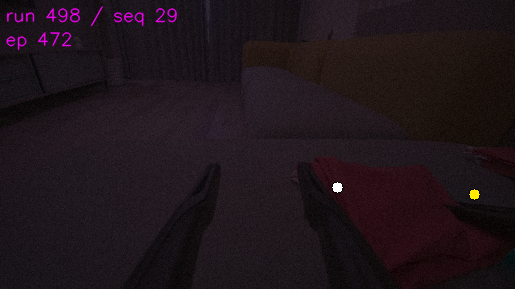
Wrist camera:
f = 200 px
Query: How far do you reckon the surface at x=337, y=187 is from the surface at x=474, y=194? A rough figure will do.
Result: 10 in.
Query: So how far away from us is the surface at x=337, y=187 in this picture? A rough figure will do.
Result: 8 in.
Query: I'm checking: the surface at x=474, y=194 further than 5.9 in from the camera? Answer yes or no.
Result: Yes.
